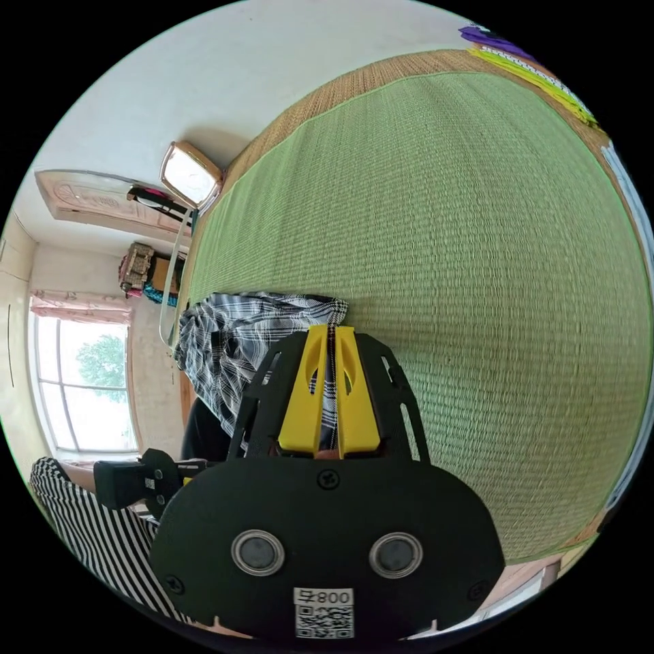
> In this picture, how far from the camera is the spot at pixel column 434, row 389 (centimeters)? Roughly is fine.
13 centimeters.
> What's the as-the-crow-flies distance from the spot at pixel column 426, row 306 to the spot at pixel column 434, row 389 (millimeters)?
65 millimeters.
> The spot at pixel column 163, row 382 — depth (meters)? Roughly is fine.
2.20 meters.
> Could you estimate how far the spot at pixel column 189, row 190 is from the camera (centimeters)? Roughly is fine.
67 centimeters.
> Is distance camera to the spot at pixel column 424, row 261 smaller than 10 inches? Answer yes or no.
Yes.
